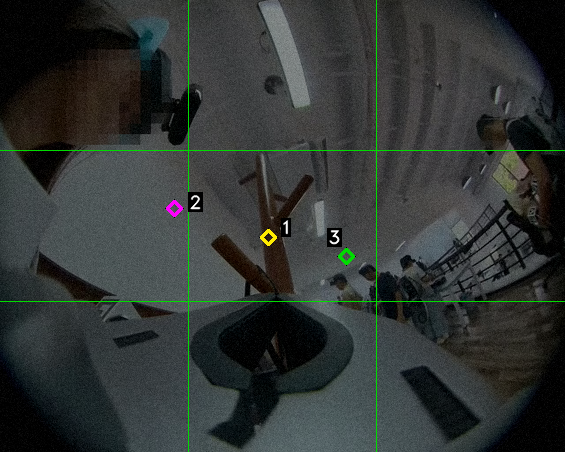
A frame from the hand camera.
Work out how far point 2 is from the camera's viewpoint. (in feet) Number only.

3.3

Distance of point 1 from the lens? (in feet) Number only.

0.6

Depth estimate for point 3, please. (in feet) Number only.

12.0

